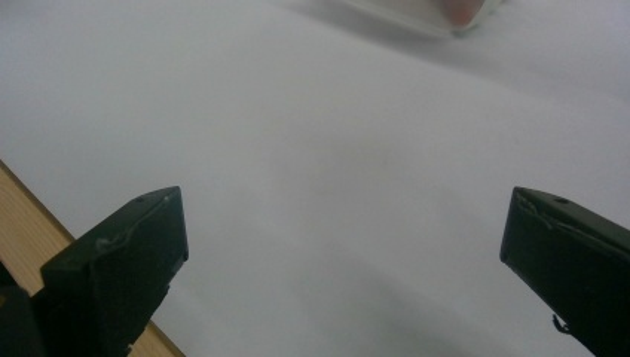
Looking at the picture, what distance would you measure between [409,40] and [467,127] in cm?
8.7

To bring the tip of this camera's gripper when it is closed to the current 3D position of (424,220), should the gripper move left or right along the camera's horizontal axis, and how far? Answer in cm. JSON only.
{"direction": "right", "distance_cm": 4.5}

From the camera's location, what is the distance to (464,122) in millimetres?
191

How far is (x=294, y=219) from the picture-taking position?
16.2 centimetres

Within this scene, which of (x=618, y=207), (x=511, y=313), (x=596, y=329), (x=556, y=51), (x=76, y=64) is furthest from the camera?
(x=76, y=64)

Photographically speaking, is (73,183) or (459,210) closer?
(459,210)

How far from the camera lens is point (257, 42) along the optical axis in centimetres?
24.6

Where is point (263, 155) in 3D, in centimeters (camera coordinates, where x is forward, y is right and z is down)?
(18.5, -2.9, -1.3)

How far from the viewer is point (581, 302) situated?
66 millimetres

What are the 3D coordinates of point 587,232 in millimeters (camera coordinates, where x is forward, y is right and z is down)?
(65, 55, 11)

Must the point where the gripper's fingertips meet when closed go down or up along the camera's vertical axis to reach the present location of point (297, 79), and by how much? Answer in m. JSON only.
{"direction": "up", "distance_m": 0.073}

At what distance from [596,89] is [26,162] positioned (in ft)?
1.15

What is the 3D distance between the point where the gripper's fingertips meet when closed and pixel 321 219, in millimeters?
51

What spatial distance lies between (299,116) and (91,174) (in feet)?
0.41

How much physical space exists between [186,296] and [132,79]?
16.6cm

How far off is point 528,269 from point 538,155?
12.4cm

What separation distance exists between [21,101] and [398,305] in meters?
0.27

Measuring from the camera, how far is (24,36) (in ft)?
0.88

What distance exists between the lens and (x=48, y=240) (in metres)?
0.16

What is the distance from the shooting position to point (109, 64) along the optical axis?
0.24 m

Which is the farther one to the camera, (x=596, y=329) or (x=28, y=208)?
(x=28, y=208)

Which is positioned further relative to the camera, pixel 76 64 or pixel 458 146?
pixel 76 64

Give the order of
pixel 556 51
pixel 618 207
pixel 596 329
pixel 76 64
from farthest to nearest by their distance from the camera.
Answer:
pixel 76 64 > pixel 556 51 > pixel 618 207 > pixel 596 329

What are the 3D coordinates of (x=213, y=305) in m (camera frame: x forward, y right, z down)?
(0.141, -0.044, 0.056)

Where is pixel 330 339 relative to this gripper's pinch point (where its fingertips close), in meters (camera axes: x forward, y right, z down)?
(0.020, -0.002, 0.060)

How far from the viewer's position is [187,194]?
0.17 metres

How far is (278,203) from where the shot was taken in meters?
0.17
